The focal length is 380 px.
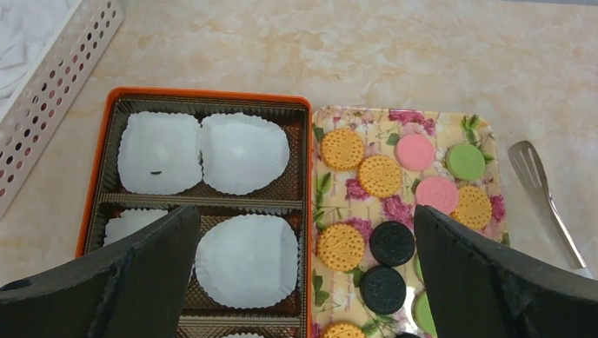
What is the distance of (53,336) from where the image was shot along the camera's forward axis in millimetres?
66

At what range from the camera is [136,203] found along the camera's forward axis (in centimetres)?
35.6

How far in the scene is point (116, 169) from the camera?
14.89 inches

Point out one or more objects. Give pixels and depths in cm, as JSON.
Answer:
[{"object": "tray", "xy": [365, 119], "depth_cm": 43.4}, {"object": "cookies", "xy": [341, 247], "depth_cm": 37.9}]

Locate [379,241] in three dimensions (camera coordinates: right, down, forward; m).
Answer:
(0.082, 0.073, 0.381)

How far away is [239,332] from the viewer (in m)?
0.349

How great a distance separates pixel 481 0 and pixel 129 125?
0.481 m

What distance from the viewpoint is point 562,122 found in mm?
461

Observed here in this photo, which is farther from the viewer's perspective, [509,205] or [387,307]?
[509,205]

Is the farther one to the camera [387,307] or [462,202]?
[462,202]

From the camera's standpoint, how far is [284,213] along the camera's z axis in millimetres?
380

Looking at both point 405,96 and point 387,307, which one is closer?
point 387,307

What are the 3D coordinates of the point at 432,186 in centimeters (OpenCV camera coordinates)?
(14.5, 1.9, 40.5)

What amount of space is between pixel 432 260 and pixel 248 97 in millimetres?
291

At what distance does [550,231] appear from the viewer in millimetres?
417

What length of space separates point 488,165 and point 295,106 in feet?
0.760

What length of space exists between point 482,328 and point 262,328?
0.300m

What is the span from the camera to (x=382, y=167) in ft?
1.336
